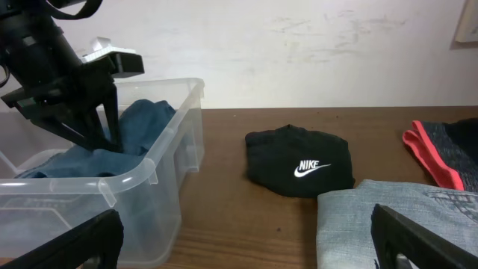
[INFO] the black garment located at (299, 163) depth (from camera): 35 centimetres
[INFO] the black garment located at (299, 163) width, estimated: 15 centimetres
